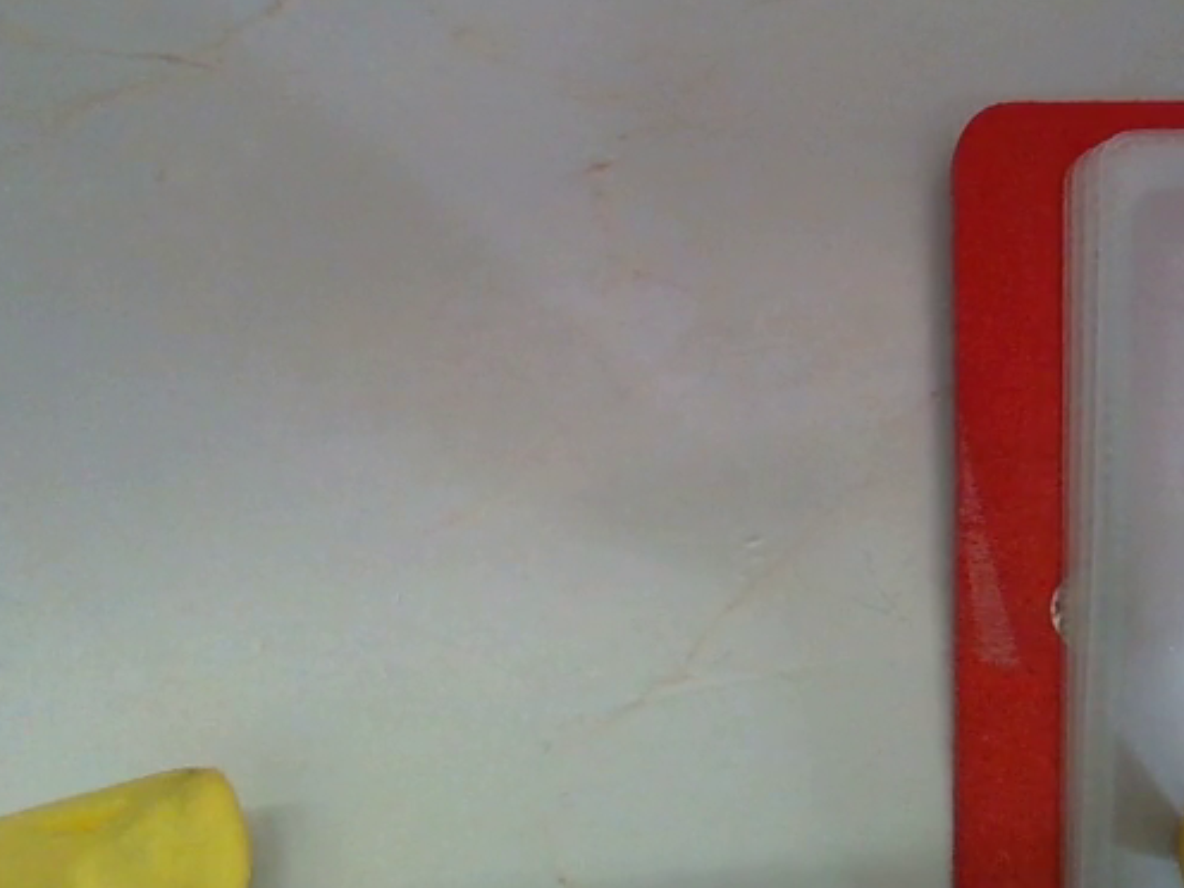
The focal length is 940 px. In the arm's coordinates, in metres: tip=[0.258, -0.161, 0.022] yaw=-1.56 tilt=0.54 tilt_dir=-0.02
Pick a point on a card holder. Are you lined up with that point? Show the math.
Card holder: at (1008, 490)
Spot straight below the gripper: (707, 795)
Error right in the image ≈ 0.033 m
Error up in the image ≈ 0.033 m
Image right, in the arm's axes = (cos(yaw), sin(yaw)) = (cos(-1.56), sin(-1.56)) = (0.011, -1.000)
Image up, in the arm's axes = (-sin(yaw), cos(yaw)) = (1.000, 0.011)
Move = error right × image right + error up × image up = 0.033 × (0.011, -1.000) + 0.033 × (1.000, 0.011) = (0.033, -0.033) m
Goal = tip + move = (0.258, -0.161) + (0.033, -0.033) = (0.291, -0.194) m
Distance to move = √(0.033² + (-0.033)²) = 0.047 m
Lined up (within 0.02 m)? 0.047 ≥ 0.02, so no
